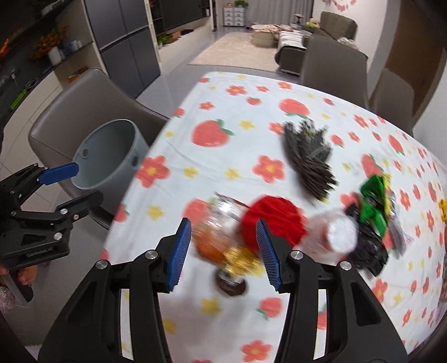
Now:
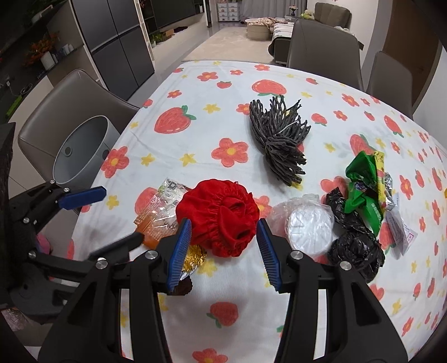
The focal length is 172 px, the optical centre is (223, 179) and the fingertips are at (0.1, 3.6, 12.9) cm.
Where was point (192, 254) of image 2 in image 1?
[246, 259]
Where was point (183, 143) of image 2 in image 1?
[225, 157]
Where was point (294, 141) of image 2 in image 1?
[328, 166]
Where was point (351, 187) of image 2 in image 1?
[364, 201]
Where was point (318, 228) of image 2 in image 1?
[348, 234]
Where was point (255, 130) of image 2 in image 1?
[291, 151]
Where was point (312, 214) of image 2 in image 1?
[342, 223]
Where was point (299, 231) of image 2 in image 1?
[336, 236]
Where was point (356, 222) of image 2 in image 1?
[367, 229]
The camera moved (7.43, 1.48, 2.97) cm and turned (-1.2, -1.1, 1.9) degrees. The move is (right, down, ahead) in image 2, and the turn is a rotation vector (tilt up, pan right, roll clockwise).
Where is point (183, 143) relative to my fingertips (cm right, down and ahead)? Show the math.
Match in image 1: (225, 157)
Lens distortion: small
Without the rotation = (225, 157) rotated by (1.2, 1.1, -1.9) degrees = (228, 153)
Disparity in x = 228 - 183 = 45 px
Pixels from centre = 228 - 223 = 5 px
Depth = (focal length * move right - pixels from centre * move ahead) / disparity = (172 * 7.43 - 5 * 2.97) / 45 = (1277.96 - 14.85) / 45 = 1263.11 / 45 = 28.1 cm
Right of the camera: about -6.8 cm
Down from the camera: about -6.2 cm
Offset = (right, down, depth) - fingertips = (-6.8, -6.2, 28.1) - (0.1, 3.6, 12.9) = (-6.9, -9.8, 15.2) cm
Between the fingers? no
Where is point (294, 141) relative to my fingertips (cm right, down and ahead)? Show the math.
Match in image 1: (328, 166)
Lens distortion: too large to triangulate
Estimated depth: about 18.7 cm
Right of the camera: about 8.4 cm
Down from the camera: about -4.4 cm
Offset = (right, down, depth) - fingertips = (8.4, -4.4, 18.7) - (0.1, 3.6, 12.9) = (8.3, -8.0, 5.8) cm
Between the fingers? no
